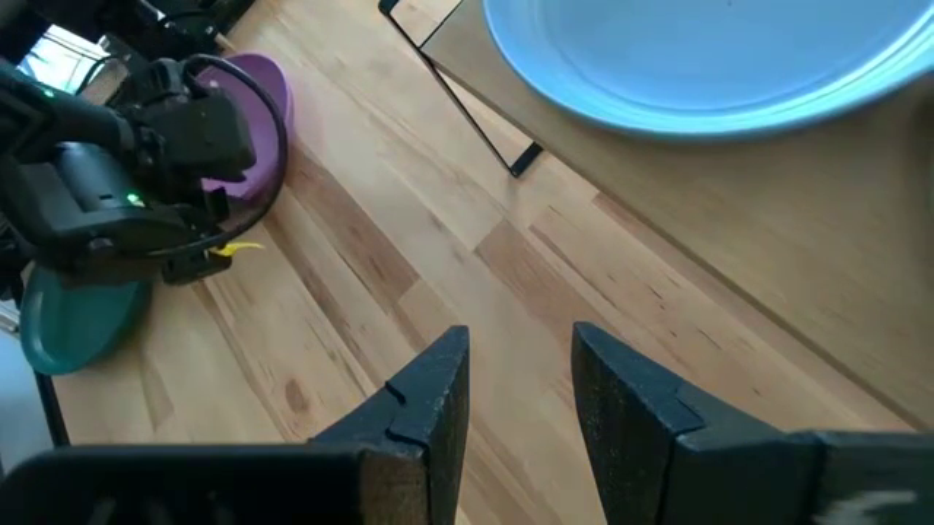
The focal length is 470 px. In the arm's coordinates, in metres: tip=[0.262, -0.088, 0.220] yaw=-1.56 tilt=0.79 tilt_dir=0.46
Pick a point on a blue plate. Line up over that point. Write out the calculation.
Blue plate: pixel (673, 67)
Where the gripper would land: (633, 396)
Error right in the image ≈ 0.046 m
Error up in the image ≈ 0.120 m
Image right, in the arm's axes = (cos(yaw), sin(yaw)) = (cos(-1.56), sin(-1.56)) = (0.011, -1.000)
Image up, in the arm's axes = (-sin(yaw), cos(yaw)) = (1.000, 0.011)
Move = error right * image right + error up * image up = 0.046 * (0.011, -1.000) + 0.120 * (1.000, 0.011) = (0.121, -0.045) m
Goal = tip + move = (0.262, -0.088) + (0.121, -0.045) = (0.383, -0.133) m
Distance to move = sqrt(0.121^2 + (-0.045)^2) = 0.129 m
Lined up already (within 0.02 m)? 0.129 >= 0.02, so no
